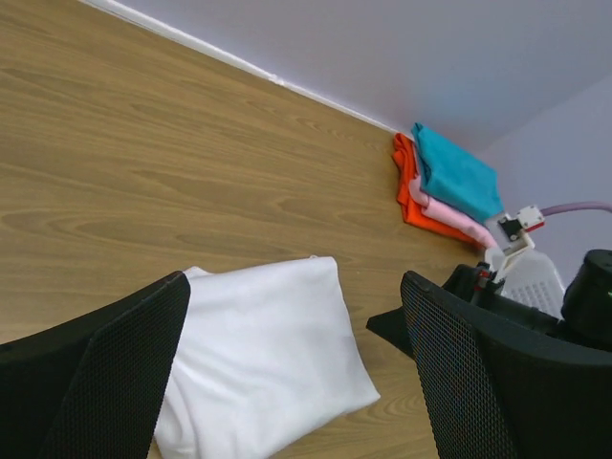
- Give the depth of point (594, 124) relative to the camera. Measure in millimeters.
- about 741 mm
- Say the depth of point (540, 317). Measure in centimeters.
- about 34 cm
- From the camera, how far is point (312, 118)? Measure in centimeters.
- about 65 cm
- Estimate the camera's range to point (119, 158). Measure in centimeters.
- about 41 cm
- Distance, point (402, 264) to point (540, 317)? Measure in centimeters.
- about 30 cm
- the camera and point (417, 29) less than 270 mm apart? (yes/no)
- no
